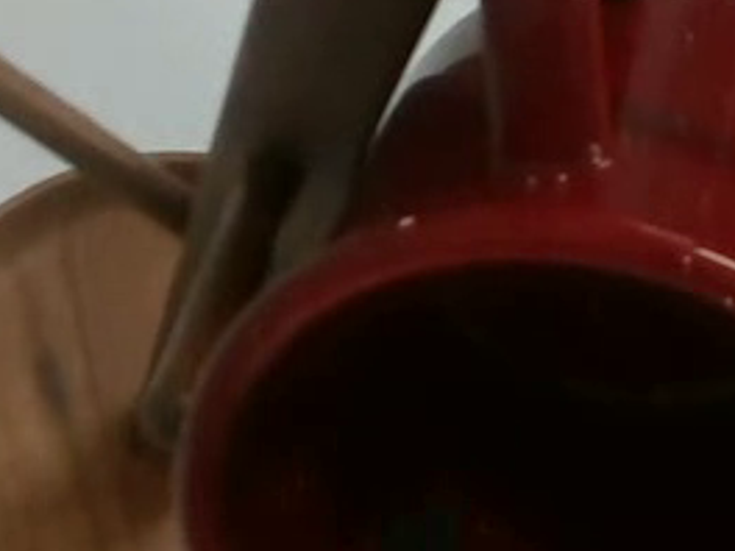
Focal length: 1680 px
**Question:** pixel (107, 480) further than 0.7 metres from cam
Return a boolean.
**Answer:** False

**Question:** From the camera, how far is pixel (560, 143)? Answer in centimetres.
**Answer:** The camera is 19.8 centimetres from pixel (560, 143).

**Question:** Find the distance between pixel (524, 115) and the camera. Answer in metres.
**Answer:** 0.199 metres, roughly.

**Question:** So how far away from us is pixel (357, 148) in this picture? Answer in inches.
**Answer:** Depth: 9.3 inches.

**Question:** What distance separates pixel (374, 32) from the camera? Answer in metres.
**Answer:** Estimated at 0.212 metres.

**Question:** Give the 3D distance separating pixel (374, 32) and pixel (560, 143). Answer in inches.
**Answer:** That's roughly 1.2 inches.

